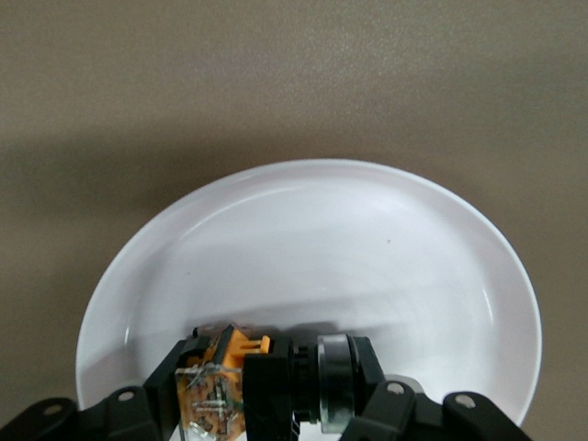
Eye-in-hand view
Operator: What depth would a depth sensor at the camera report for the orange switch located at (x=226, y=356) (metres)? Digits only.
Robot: 0.132
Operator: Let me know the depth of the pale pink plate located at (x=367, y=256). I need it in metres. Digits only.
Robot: 0.145
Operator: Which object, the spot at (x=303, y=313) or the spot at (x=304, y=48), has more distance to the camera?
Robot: spot at (x=303, y=313)
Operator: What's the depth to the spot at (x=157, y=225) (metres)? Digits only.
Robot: 0.123
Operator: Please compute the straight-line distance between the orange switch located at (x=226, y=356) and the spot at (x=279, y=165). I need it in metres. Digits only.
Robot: 0.073
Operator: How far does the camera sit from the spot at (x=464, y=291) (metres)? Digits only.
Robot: 0.151
